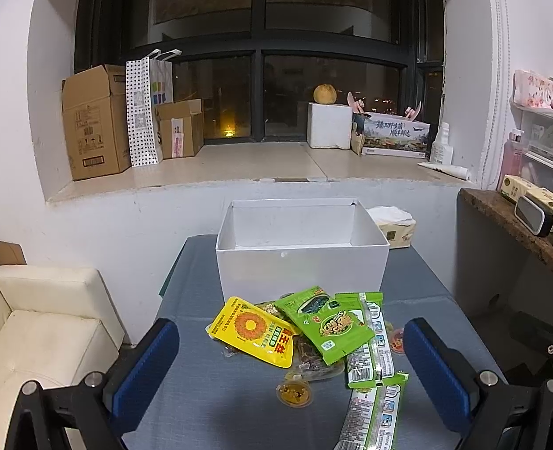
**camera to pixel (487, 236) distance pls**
85.2 centimetres.

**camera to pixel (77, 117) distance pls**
71.4 centimetres.

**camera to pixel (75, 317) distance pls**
72.7 centimetres.

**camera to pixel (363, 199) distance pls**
75.1 centimetres.

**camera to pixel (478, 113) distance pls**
68.7 centimetres.

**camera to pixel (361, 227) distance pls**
57.6 centimetres.

